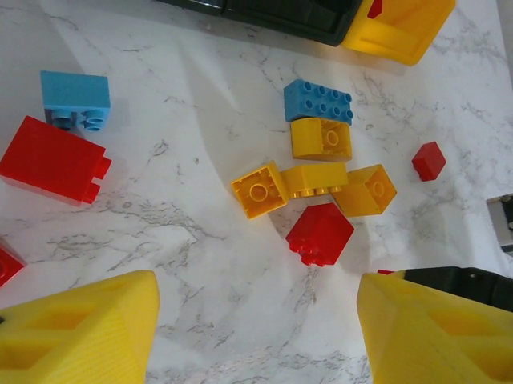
- Is the large red plastic brick at (51, 159) less than 230 mm from the gripper's fingertips?
= yes
- left or right for the blue eight-stud plastic brick at (317, 100)
= right
- Work out whether, in its camera frame, the gripper shifts up or down to point straight at the light blue studded plastic brick at (76, 98).
= up
- How far would my fingertips travel in a straight line to get to the red tilted plastic brick at (320, 232), in millimetres? Leave out the unit.
= 150
- left or right of the jaws: the light blue studded plastic brick at (76, 98)
= left
- Teleop check — nudging the hand 200 mm forward, would it still be short of the light blue studded plastic brick at (76, 98)?
= no
